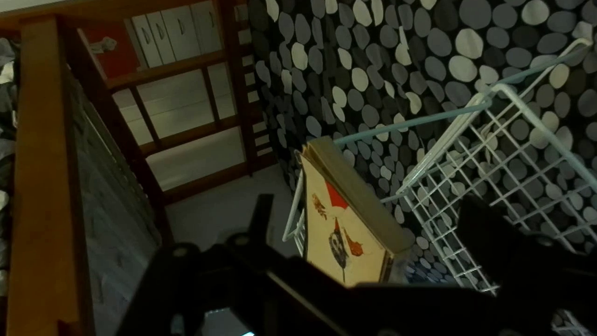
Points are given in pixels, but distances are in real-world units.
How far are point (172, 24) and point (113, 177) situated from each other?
1.619 m

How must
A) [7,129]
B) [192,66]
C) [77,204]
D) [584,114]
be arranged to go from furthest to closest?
[192,66] → [7,129] → [77,204] → [584,114]

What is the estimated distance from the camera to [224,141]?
6.236 feet

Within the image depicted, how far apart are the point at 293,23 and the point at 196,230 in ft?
3.981

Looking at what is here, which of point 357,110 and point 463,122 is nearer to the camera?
point 463,122

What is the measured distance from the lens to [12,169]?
0.649m

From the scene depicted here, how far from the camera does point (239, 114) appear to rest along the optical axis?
172.6 centimetres

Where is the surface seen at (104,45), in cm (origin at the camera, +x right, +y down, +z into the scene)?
(-125.8, -79.2, 219.7)

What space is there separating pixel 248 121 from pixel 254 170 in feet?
1.133

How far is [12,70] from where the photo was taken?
33.47 inches

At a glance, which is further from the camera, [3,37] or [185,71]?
[185,71]

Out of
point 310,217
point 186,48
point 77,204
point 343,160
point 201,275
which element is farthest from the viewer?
point 186,48

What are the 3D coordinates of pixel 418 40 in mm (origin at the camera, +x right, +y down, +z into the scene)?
(198, -219, 580)

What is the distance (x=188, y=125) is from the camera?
5.656 feet

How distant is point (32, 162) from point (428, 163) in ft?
2.334

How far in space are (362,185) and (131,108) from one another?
60.95 inches

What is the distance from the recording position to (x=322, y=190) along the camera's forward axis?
241mm

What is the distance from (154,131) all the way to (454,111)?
157.1cm

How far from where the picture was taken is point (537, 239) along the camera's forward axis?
117 millimetres

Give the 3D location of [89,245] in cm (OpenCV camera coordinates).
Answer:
(-43.9, 15.8, 71.1)

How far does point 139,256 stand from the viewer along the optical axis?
1113mm

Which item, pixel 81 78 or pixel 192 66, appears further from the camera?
pixel 192 66

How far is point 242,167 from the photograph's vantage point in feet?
6.446
